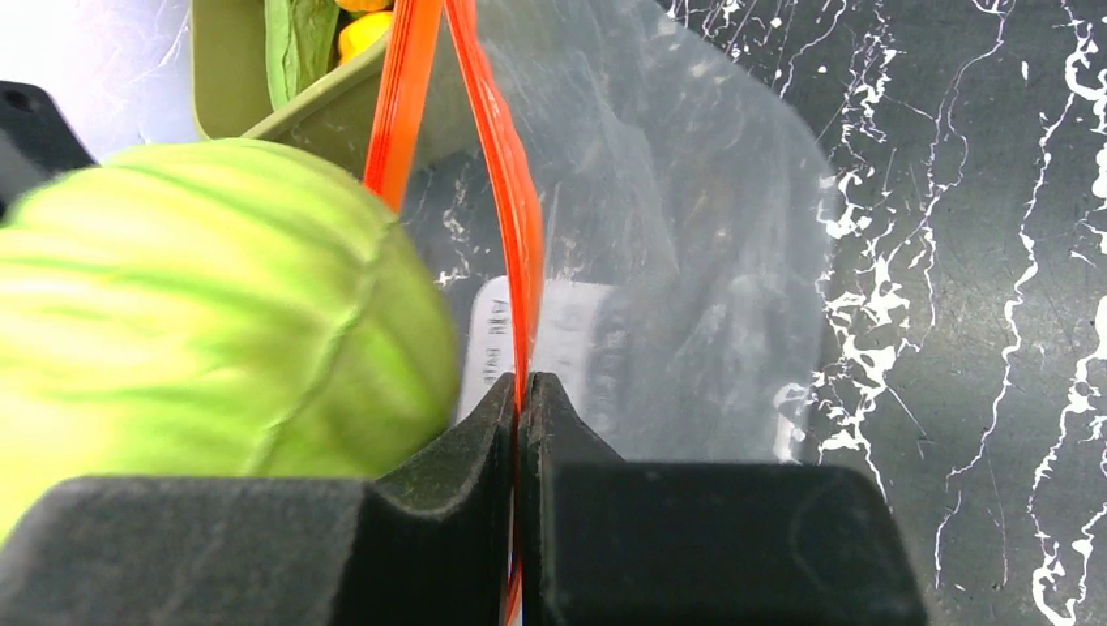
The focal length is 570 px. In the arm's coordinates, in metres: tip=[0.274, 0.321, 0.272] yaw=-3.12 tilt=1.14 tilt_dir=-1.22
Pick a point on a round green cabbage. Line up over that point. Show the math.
Round green cabbage: pixel (229, 342)
Where the gripper would land: (764, 396)
Gap right in the picture ≈ 0.013 m, ignoring height (the point only appears left of the landing spot because of the viewpoint)
Gap up in the picture ≈ 0.003 m
Picture right, in the arm's axes = (cos(yaw), sin(yaw)) = (cos(-3.12), sin(-3.12)) = (-1.000, -0.022)
Picture up, in the arm's axes = (-sin(yaw), cos(yaw)) = (0.022, -1.000)
Move = gap right × picture right + gap up × picture up = 0.013 × (-1.000, -0.022) + 0.003 × (0.022, -1.000) = (-0.013, -0.003) m
New position = tip + move = (0.274, 0.321) + (-0.013, -0.003) = (0.261, 0.318) m
Length of the move = √((-0.013)² + (-0.003)²) = 0.013 m
Lined up before the move (within 0.02 m)? 0.013 < 0.02, so yes
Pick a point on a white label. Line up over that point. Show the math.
White label: pixel (571, 299)
Where the gripper would land: (764, 396)
Gap right in the picture ≈ -0.118 m
Gap up in the picture ≈ 0.070 m
Picture right, in the arm's axes = (cos(yaw), sin(yaw)) = (cos(-3.12), sin(-3.12)) = (-1.000, -0.022)
Picture up, in the arm's axes = (-sin(yaw), cos(yaw)) = (0.022, -1.000)
Move = gap right × picture right + gap up × picture up = -0.118 × (-1.000, -0.022) + 0.070 × (0.022, -1.000) = (0.120, -0.067) m
New position = tip + move = (0.274, 0.321) + (0.120, -0.067) = (0.394, 0.254) m
Length of the move = √(0.120² + (-0.067)²) = 0.137 m
Lined up before the move (within 0.02 m)? 0.137 ≥ 0.02, so no
